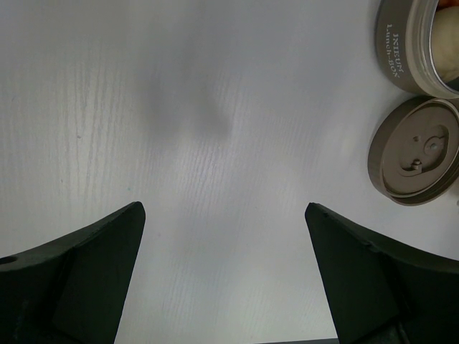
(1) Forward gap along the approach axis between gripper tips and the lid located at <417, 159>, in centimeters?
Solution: roughly 12.5 centimeters
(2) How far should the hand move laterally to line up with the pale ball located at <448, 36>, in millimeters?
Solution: right by 168 millimeters
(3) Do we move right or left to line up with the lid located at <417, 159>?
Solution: right
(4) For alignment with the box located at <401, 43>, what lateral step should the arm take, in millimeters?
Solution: right by 133 millimeters
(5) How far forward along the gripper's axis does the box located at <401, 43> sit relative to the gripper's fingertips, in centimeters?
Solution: roughly 13.4 centimeters
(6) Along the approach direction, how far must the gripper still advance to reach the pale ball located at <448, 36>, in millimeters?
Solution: roughly 137 millimeters
